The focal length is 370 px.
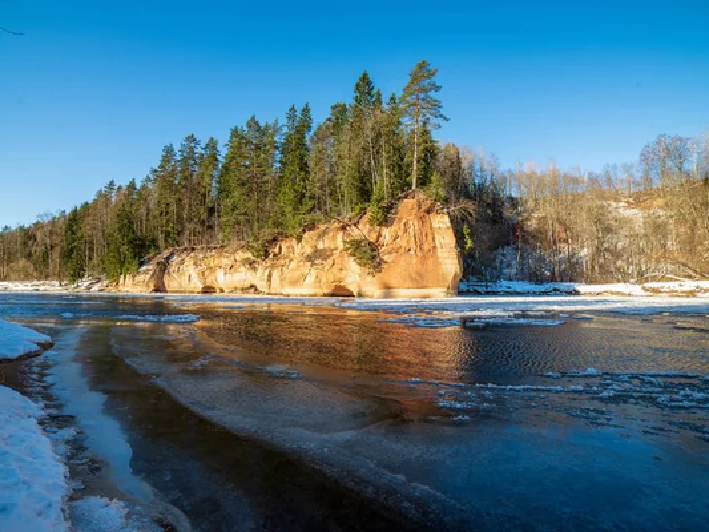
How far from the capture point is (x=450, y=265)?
36923 mm

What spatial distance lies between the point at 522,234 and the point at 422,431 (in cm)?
6995

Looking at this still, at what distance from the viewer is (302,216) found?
4568 cm

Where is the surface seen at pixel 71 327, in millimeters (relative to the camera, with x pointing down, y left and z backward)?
(3039, 13979, -17888)

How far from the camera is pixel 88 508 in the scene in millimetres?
3438

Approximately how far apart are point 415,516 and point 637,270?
6716 centimetres

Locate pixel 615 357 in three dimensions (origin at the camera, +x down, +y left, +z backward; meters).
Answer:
(2.54, -7.26, -10.44)

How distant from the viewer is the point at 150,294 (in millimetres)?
52593

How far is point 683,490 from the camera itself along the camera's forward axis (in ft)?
12.6

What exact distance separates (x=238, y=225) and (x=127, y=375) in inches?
1908

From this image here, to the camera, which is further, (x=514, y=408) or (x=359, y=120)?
(x=359, y=120)

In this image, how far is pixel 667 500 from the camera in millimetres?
3635

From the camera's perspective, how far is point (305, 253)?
148 ft

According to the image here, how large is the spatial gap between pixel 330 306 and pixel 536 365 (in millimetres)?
21232

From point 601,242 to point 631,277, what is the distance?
8.74 metres

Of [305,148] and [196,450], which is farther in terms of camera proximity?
[305,148]

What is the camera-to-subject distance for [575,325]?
17042mm

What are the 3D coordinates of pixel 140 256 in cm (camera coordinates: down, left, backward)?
(-171, 3610, -6133)

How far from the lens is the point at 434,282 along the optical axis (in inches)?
1487

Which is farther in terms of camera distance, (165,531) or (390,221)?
(390,221)

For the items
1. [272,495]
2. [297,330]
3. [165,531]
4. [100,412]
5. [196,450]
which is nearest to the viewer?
[165,531]

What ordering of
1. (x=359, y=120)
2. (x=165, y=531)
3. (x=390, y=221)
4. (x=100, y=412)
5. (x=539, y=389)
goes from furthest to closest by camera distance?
(x=359, y=120) > (x=390, y=221) > (x=539, y=389) > (x=100, y=412) > (x=165, y=531)

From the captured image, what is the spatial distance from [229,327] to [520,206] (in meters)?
74.1
